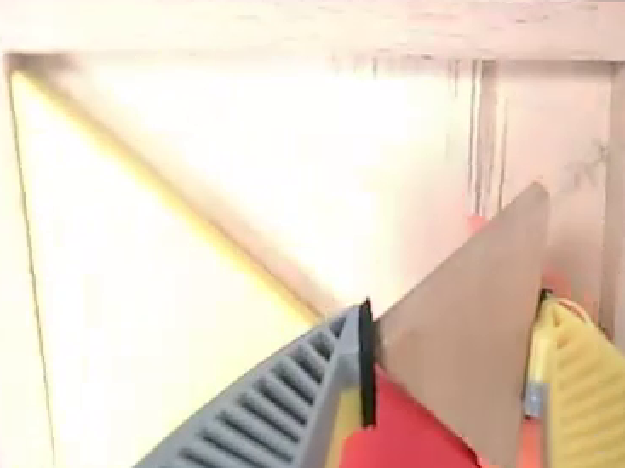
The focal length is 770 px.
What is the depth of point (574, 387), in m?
0.110
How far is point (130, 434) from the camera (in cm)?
13.6
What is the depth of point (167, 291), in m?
0.133
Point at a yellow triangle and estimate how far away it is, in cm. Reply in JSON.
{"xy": [155, 312], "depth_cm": 13.3}
